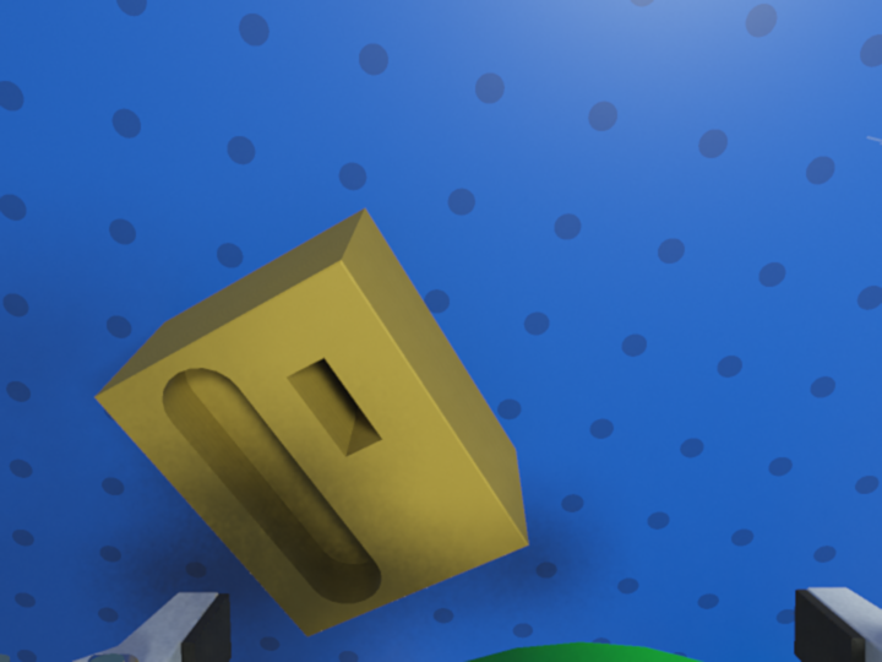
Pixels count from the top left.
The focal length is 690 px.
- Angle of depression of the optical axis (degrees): 65
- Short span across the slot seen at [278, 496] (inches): 0.9
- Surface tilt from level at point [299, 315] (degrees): 0
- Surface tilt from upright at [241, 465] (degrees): 0
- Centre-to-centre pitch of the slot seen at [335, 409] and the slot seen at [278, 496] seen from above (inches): 1.3
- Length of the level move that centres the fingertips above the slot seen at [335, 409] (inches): 1.6
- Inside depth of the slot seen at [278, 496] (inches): 0.7
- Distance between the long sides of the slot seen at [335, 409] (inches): 0.5
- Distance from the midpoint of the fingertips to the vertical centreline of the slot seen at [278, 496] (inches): 2.6
